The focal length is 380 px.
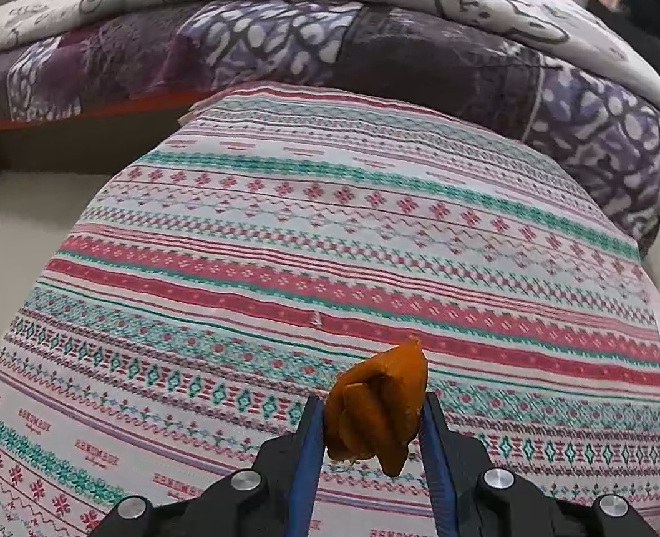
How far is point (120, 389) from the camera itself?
23.6cm

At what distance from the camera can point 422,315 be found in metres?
0.275

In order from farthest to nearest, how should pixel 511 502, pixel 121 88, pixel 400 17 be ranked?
1. pixel 121 88
2. pixel 400 17
3. pixel 511 502

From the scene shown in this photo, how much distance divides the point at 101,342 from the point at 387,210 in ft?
0.854

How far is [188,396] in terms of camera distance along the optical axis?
9.28 inches

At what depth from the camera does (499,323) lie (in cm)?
27.0

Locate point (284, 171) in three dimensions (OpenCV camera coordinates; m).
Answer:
(-0.044, -0.093, 0.358)

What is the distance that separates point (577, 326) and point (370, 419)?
0.833ft

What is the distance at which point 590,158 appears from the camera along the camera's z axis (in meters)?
0.426

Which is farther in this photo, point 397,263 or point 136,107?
point 136,107

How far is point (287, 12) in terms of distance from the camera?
0.477 meters

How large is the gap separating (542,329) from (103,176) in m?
0.943

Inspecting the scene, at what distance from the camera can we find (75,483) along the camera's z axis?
0.193 meters

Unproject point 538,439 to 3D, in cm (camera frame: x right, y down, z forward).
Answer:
(14.2, 11.5, 21.6)

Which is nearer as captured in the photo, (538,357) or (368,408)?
(368,408)

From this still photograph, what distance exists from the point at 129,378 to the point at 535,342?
1.000 feet

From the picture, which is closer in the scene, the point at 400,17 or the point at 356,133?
the point at 356,133

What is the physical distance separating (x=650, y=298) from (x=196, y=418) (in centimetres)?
42.8

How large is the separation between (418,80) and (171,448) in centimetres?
47.9

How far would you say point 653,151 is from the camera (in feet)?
1.249

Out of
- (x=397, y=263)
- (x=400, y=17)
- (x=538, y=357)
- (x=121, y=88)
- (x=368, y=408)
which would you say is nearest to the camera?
(x=368, y=408)

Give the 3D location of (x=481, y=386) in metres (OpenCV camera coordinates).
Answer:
(0.104, 0.080, 0.241)

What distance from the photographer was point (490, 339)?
0.262 m
